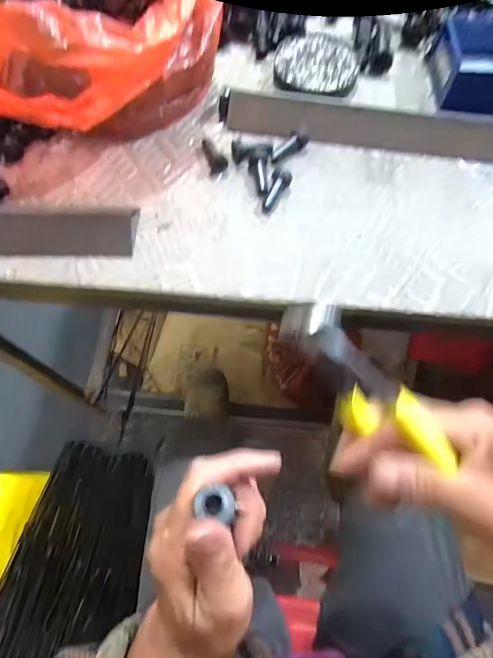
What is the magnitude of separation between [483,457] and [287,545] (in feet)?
2.932

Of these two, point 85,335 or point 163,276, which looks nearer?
point 163,276

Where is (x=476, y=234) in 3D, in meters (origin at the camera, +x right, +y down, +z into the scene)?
(0.200, -0.082, 0.367)

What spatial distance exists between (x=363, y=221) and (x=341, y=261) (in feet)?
0.154

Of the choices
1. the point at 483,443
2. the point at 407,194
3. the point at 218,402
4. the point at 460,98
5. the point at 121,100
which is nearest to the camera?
the point at 483,443

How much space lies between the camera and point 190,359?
1.023 m

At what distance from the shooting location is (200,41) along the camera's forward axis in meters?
0.376

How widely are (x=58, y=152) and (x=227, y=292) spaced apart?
21.6cm

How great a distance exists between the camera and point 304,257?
353 millimetres

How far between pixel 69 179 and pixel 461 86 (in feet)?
1.436

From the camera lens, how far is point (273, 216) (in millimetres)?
370

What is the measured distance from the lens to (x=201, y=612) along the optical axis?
0.196 m

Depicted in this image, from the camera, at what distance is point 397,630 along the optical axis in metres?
0.445

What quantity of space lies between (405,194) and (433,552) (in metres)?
0.374

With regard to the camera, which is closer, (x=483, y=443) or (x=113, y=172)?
(x=483, y=443)

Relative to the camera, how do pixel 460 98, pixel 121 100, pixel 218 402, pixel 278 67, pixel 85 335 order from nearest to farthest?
pixel 121 100 < pixel 278 67 < pixel 460 98 < pixel 218 402 < pixel 85 335

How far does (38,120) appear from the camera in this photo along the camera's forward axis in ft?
1.069

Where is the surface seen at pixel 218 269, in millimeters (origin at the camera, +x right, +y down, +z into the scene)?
(-23, -49, 346)

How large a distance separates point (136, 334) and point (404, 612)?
871 mm

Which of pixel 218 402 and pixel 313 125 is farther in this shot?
pixel 218 402

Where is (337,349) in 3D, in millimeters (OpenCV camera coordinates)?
(43, 9, 197)

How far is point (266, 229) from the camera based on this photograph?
1.193 feet

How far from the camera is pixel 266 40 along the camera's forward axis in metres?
0.448
